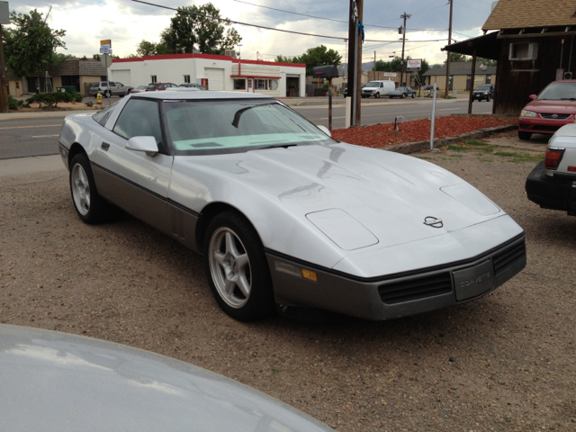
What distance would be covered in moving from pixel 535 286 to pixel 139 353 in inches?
125

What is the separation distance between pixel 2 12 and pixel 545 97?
23862 millimetres

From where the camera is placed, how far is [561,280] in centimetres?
393

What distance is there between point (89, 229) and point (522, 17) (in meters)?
18.4

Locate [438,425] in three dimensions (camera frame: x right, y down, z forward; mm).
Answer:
(673, 934, 2305)

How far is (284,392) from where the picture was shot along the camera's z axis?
8.37 feet

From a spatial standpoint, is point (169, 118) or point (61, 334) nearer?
point (61, 334)

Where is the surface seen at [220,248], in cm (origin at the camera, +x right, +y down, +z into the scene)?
(-44, 21, 335)

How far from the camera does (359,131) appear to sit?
13039 mm

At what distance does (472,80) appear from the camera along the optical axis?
21.7 meters

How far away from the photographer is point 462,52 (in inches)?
856

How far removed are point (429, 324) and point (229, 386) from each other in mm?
2022

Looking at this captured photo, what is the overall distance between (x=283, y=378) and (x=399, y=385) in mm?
587

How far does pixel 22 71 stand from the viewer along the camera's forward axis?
200 ft

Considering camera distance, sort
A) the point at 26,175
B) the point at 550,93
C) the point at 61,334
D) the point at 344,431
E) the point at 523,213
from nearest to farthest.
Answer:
1. the point at 61,334
2. the point at 344,431
3. the point at 523,213
4. the point at 26,175
5. the point at 550,93

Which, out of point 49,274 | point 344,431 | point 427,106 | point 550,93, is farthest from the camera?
point 427,106

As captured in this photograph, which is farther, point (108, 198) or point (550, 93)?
point (550, 93)

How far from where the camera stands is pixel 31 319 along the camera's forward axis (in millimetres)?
3244

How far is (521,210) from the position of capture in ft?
19.7

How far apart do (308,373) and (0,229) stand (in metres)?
3.80

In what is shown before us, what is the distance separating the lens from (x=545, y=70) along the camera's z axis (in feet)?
60.6

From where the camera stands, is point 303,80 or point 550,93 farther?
point 303,80

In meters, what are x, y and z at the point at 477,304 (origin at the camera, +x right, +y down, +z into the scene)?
(1.30, 0.61, 3.54)
